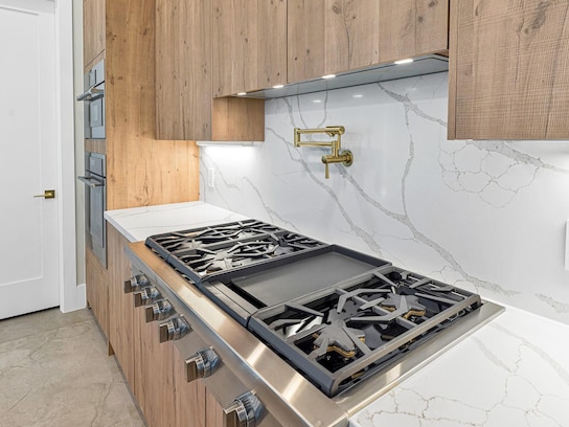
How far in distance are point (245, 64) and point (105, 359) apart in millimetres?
2015

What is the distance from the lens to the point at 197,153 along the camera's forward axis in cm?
269

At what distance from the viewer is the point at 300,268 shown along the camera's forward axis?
137cm

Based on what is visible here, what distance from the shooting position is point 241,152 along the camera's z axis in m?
2.18

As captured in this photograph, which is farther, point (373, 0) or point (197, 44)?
point (197, 44)

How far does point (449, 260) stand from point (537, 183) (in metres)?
0.32

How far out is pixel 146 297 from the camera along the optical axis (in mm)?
1507

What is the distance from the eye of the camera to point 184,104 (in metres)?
2.03

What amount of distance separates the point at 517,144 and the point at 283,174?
3.33ft

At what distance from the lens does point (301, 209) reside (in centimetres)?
177

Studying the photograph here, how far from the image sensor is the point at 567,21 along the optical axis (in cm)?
65

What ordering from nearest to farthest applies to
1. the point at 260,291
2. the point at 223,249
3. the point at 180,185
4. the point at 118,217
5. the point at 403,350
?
the point at 403,350 < the point at 260,291 < the point at 223,249 < the point at 118,217 < the point at 180,185

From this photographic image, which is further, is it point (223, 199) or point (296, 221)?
point (223, 199)

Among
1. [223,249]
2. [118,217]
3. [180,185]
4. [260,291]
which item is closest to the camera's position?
[260,291]

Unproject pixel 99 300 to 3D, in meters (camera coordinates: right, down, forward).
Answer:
(-1.21, 0.57, 2.69)

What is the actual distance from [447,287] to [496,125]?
1.74 feet

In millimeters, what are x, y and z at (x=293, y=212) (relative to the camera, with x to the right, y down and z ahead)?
(40, -2, 1823)

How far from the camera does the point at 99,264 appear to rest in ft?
8.74

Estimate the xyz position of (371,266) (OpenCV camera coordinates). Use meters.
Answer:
(0.29, 0.18, 1.36)

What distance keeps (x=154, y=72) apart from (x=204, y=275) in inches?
66.5

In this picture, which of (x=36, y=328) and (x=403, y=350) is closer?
(x=403, y=350)

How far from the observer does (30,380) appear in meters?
2.31

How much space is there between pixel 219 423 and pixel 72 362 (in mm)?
1857
